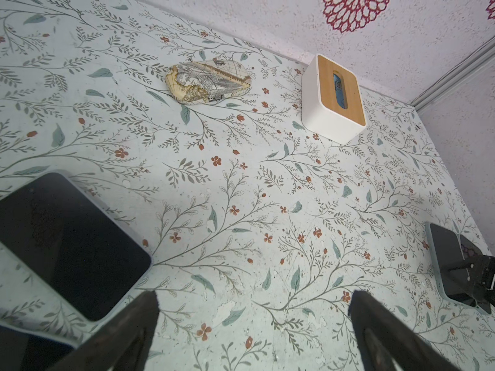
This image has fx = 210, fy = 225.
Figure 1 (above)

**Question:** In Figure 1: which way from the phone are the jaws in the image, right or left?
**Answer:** right

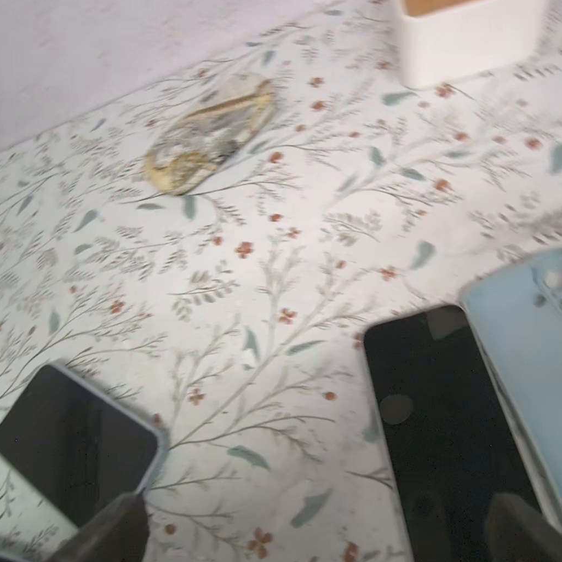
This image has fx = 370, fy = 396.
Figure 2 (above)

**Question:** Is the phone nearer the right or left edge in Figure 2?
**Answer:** right

